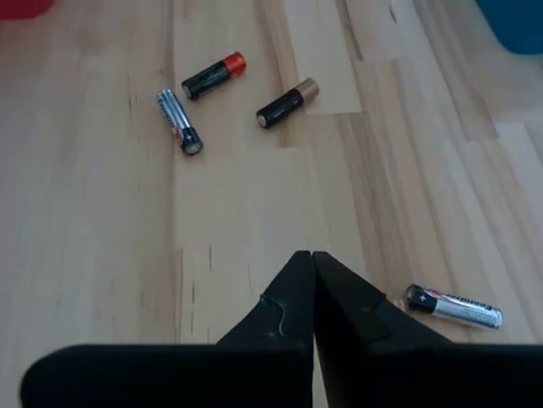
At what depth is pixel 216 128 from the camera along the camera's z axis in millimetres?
251

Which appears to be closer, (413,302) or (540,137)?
(413,302)

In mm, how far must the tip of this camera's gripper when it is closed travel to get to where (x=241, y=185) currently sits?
132

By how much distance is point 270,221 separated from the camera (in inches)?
8.83

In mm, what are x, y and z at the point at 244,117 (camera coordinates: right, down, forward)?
(-18, -60, 257)

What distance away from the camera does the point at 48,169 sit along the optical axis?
0.234 metres

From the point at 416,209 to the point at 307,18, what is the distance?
0.596 ft

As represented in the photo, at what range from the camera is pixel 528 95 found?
276 millimetres

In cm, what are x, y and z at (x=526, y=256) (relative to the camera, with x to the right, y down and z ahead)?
(15.6, 3.2, 22.1)

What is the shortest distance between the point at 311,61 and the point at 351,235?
14.2 cm

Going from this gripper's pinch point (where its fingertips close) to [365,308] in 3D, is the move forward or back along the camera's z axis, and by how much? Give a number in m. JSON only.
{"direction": "back", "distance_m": 0.039}

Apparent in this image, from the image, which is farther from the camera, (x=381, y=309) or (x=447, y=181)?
(x=447, y=181)

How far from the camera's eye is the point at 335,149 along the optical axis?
249 mm

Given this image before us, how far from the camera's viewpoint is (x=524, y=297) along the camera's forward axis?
0.210 meters

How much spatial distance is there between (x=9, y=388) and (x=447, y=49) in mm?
365

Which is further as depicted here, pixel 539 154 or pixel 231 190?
pixel 539 154

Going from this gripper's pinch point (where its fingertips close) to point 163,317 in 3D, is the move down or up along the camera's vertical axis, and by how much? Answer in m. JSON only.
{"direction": "down", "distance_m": 0.043}

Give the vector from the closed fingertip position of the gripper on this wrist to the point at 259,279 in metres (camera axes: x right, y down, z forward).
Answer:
(-0.018, 0.024, 0.100)

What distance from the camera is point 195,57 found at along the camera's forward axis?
0.915ft

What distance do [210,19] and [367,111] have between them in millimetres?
147

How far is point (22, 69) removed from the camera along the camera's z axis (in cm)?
26.7

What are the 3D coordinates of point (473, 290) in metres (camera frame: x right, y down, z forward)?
(0.118, 0.050, 0.211)

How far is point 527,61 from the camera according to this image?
11.47 inches

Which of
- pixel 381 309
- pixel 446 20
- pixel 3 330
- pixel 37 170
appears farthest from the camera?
pixel 446 20

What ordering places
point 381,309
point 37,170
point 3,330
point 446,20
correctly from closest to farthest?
point 381,309 → point 3,330 → point 37,170 → point 446,20

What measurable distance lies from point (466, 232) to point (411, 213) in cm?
3.6

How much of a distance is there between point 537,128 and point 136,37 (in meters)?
0.309
